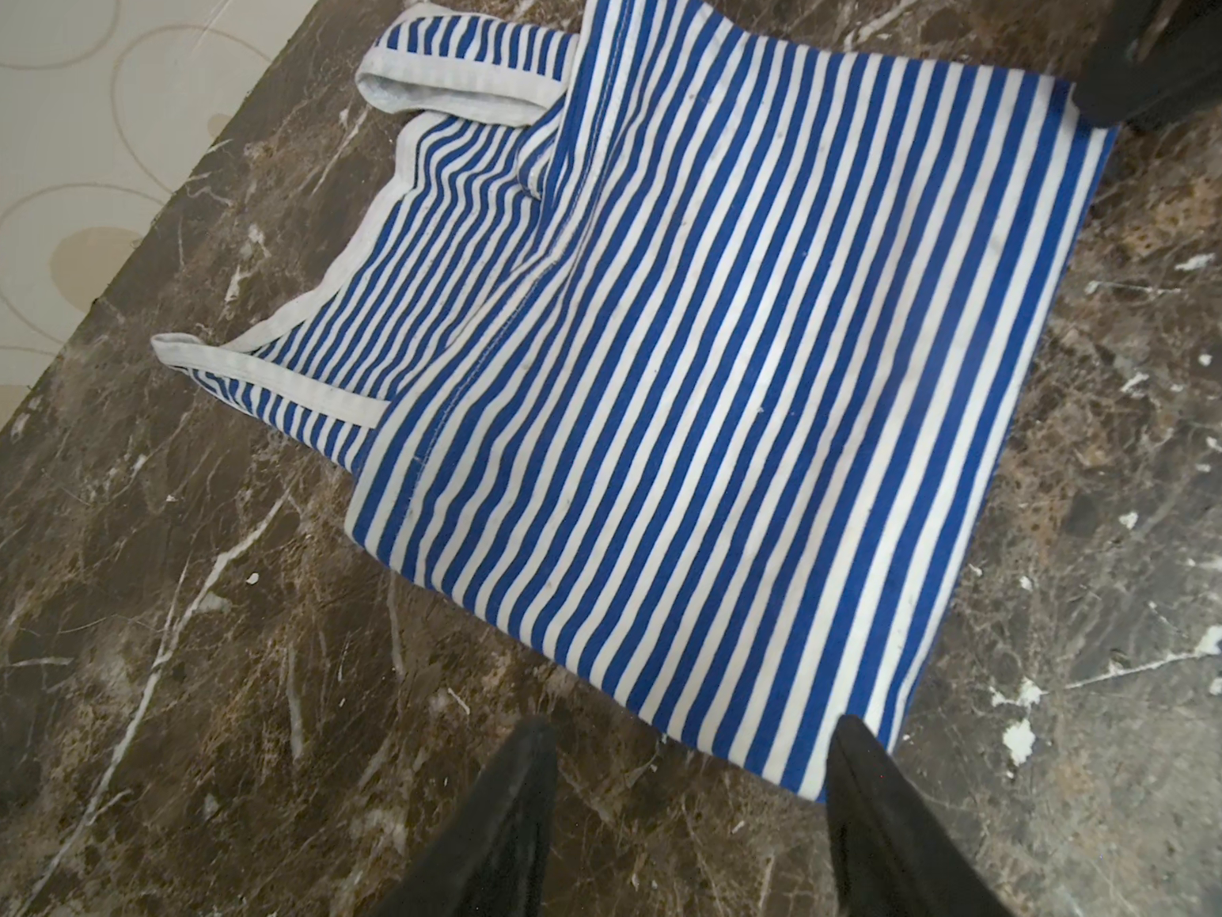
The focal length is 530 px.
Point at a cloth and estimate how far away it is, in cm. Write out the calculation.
Location: (650, 357)
Edge pixels: (493, 624), (724, 19)
Span in pixels = √((724 - 493)² + (624 - 19)²) = 648 px
True span ≈ 24.3 cm
Depth = focal length · true span / span in pixels = 530 · 24.3 / 648 = 19.9 cm
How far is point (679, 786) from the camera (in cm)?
17.0
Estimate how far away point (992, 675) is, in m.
0.155
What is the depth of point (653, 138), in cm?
21.7
